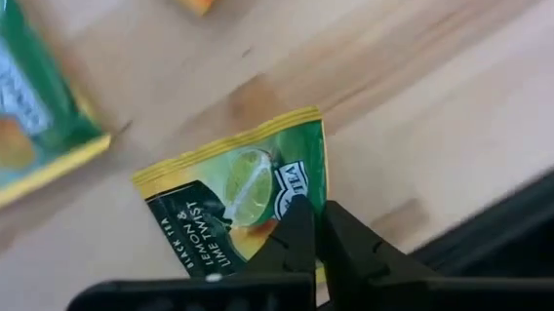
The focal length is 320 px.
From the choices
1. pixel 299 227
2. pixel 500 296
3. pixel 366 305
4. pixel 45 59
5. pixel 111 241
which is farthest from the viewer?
pixel 111 241

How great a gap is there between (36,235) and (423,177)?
0.16 meters

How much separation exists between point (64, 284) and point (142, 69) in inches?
3.88

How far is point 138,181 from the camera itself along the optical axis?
124mm

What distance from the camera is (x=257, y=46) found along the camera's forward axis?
11.2 cm

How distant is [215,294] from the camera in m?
0.04

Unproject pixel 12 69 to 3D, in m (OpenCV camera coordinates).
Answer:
(-0.087, -0.028, 0.107)

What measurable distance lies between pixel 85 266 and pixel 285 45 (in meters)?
0.12

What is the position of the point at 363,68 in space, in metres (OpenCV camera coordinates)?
(0.032, -0.032, 0.115)

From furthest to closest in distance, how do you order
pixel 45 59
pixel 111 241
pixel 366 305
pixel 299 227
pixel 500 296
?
pixel 111 241, pixel 45 59, pixel 299 227, pixel 366 305, pixel 500 296

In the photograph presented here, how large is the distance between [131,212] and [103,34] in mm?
67

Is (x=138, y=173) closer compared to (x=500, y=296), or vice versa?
(x=500, y=296)

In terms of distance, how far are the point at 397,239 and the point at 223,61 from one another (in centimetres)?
10.2

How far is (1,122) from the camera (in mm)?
113

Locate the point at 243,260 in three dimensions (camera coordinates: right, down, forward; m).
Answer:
(-0.013, 0.042, 0.125)

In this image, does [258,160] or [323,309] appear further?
[323,309]

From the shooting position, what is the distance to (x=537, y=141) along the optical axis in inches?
4.88

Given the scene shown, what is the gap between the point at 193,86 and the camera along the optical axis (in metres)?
0.12

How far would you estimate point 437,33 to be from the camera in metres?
0.11

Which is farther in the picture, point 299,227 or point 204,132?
point 204,132

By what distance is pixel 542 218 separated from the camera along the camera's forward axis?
13.0 centimetres

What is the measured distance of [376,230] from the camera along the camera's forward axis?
134 millimetres
